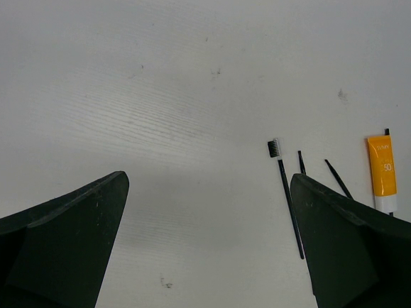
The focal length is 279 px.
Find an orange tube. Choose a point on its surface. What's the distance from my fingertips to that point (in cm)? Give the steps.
Where the fingertips would meet: pixel (209, 177), depth ≈ 14.9 cm
Orange tube: pixel (382, 172), depth ≈ 40.9 cm
Forward = object depth - fingertip depth = 40.9 - 14.9 = 26.0 cm
Right of the fingertips ≈ 24.9 cm
Down from the fingertips ≈ 2.2 cm
Distance = √(forward² + right² + down²) = √(26.0² + 24.9² + 2.2²) = 36.1 cm
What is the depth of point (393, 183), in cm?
41.4
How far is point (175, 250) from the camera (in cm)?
33.8
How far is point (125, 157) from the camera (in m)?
0.322
